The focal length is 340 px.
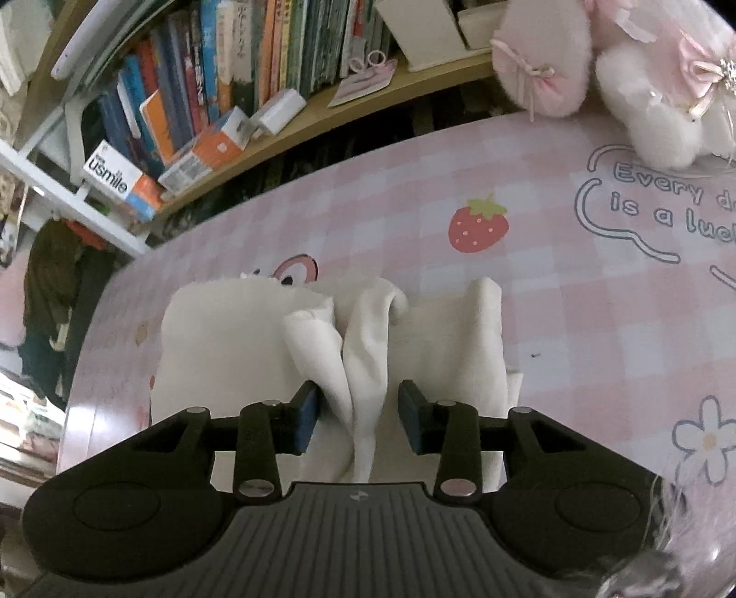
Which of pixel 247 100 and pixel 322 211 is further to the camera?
pixel 247 100

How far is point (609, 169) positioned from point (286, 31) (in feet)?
1.00

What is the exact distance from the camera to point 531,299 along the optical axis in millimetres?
155

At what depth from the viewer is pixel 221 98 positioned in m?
0.33

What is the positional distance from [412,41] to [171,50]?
0.26 m

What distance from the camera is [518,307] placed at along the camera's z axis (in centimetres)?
15.7

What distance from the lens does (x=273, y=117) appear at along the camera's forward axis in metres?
0.30

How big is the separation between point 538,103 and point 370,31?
6.71 inches

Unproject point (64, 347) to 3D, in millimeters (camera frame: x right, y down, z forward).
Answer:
(-621, 88, 533)

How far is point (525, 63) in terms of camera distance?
162 millimetres

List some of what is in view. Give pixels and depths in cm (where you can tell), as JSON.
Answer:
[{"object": "table cover", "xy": [575, 322], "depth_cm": 13.8}, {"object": "white garment", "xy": [364, 350]}]

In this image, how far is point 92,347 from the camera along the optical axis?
49.2 centimetres

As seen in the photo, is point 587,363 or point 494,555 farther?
point 587,363

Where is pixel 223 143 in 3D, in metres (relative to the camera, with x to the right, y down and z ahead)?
(-0.148, -0.181, 0.333)

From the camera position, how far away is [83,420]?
1.315 ft

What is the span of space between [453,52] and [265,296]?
23.7cm

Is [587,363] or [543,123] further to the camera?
[543,123]

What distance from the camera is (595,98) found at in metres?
0.15
